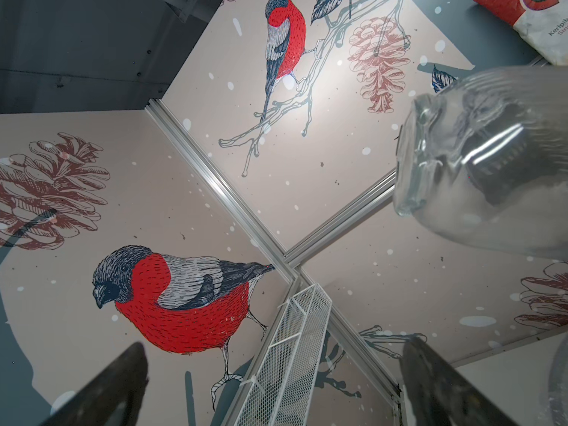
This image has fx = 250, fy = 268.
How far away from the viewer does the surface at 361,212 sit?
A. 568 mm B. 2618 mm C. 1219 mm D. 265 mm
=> A.
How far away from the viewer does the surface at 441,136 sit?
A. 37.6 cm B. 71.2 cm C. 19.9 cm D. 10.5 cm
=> D.
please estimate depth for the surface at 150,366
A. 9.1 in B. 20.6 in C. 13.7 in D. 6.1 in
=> C.
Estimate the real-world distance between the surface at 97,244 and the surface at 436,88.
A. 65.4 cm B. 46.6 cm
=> A.
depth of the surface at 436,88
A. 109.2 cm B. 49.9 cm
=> B.
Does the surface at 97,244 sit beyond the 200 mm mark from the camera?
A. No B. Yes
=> B.
